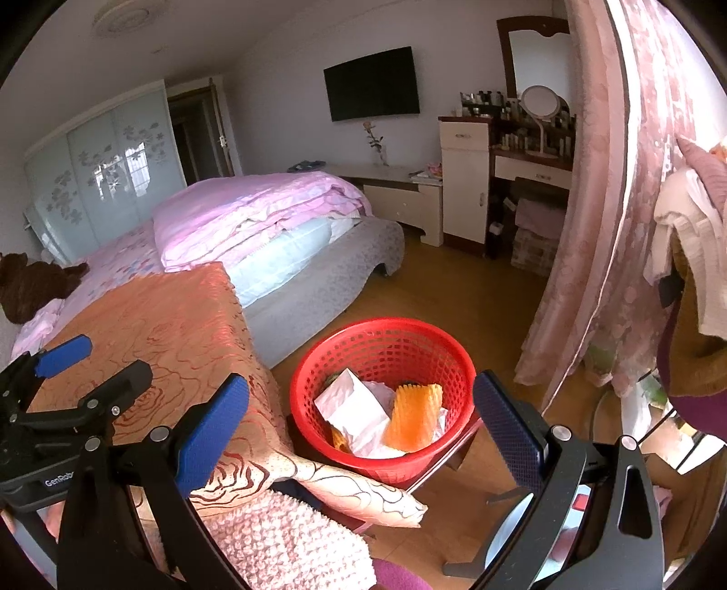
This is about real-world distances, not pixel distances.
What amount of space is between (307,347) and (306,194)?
2.048ft

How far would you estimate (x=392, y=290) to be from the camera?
4.478ft

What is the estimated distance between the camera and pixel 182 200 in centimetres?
139.7

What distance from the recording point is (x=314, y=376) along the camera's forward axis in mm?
343

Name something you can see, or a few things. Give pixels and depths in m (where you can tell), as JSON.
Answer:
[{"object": "orange foam net sleeve", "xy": [414, 413]}, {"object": "floor", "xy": [455, 291], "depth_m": 1.309}, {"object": "small dark stand", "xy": [459, 445]}, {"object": "red basket", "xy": [386, 331], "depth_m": 0.379}]

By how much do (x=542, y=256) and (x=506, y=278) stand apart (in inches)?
9.75

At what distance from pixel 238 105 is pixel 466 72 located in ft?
11.104

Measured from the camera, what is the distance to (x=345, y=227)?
1259 millimetres

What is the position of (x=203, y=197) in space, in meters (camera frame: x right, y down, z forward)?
(-0.848, -0.550, 1.260)

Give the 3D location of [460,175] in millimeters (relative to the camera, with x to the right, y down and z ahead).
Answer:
(530, -663, 1332)

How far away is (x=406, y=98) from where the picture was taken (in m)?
1.574

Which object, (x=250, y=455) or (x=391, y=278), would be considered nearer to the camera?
(x=250, y=455)

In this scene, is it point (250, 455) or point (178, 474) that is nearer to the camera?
point (178, 474)

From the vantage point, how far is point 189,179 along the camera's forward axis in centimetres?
329.0

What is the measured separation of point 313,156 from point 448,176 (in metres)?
1.801

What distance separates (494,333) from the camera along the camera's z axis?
41.30 inches

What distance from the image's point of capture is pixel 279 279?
1.035 metres

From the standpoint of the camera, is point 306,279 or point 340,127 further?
point 340,127
